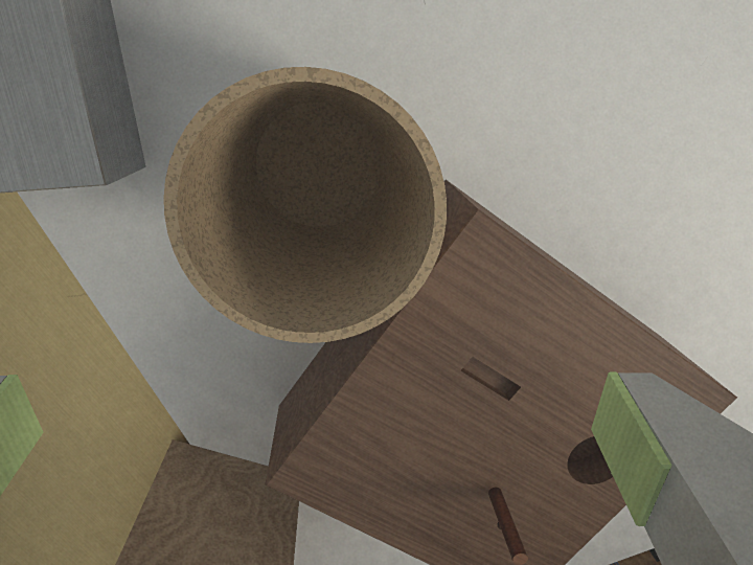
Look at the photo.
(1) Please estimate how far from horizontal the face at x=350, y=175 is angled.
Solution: 0°.
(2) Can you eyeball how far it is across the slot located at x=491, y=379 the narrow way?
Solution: 7 mm.
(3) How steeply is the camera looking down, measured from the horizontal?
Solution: 69°.
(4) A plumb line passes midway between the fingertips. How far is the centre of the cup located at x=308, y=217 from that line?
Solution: 27 mm.
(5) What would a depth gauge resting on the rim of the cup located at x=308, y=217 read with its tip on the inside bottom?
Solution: 81 mm.
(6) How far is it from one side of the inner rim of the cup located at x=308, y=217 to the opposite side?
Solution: 62 mm.
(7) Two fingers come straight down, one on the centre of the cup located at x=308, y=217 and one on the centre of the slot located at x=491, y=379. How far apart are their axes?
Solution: 91 mm.
